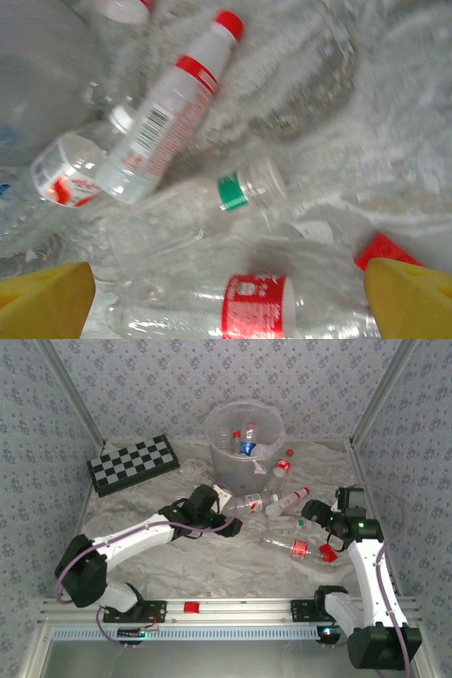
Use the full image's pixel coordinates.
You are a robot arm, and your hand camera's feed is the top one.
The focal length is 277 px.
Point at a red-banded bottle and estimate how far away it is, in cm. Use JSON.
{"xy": [254, 309], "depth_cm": 19.4}
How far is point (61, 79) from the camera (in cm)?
30.1
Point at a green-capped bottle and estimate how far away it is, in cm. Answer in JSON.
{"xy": [236, 192], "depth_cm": 21.8}
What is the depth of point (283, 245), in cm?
24.9
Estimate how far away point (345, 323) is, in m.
0.226
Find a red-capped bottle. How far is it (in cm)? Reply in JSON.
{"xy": [177, 107], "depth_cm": 24.4}
